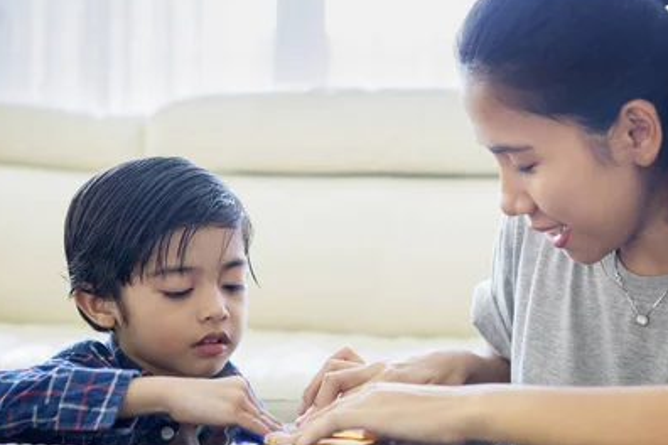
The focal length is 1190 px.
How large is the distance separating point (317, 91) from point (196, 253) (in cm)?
159

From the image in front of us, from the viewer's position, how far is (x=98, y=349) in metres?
1.29

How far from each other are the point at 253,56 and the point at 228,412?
7.91 ft

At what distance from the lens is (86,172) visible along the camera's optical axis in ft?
9.55

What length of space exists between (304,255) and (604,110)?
1.58 meters

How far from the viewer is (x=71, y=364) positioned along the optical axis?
3.89 feet

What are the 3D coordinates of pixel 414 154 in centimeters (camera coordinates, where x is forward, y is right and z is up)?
(274, 18, 16)

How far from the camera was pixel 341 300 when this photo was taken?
8.42 feet

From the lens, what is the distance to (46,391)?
1108mm

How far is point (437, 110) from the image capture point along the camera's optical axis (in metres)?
2.73

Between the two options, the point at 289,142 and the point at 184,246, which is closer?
the point at 184,246

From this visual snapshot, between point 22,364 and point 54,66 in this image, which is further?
point 54,66

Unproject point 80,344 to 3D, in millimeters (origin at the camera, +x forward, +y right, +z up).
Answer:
(1275, -269, -130)

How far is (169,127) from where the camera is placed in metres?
2.84

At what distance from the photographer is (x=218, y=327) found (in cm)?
127

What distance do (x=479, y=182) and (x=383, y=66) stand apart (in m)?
0.74

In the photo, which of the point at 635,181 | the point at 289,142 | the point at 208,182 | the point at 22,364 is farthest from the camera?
the point at 289,142

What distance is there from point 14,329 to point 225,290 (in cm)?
135

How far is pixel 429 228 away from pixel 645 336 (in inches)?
55.6

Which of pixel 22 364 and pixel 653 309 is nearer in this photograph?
pixel 653 309

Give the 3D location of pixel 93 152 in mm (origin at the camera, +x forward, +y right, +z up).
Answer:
(2918, -583, 170)

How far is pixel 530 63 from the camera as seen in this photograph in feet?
3.45

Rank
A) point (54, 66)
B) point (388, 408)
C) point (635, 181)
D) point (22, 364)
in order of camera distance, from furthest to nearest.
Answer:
point (54, 66), point (22, 364), point (635, 181), point (388, 408)
